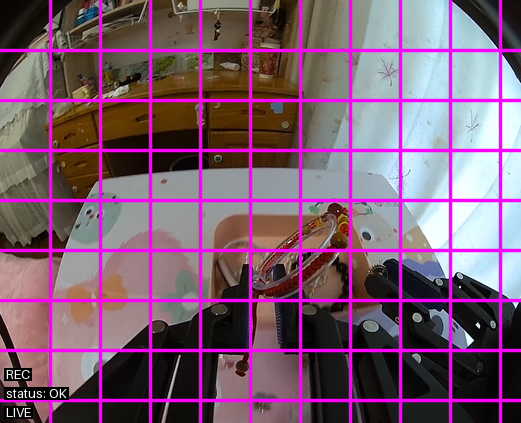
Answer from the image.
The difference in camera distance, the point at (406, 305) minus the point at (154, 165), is -40.7 inches.
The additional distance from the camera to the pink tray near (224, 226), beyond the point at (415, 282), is 5.2 inches.
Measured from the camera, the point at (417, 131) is 11.8 inches away.
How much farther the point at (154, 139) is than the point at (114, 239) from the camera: 29.8 inches.
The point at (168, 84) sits 24.7 inches from the camera.
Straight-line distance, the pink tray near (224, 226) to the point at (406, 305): 7.9 inches.
